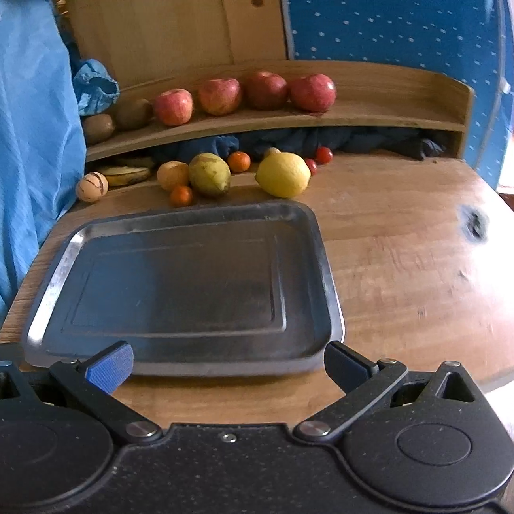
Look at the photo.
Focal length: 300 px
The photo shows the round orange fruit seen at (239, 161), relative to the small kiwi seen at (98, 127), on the right.
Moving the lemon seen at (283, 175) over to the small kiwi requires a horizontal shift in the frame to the left.
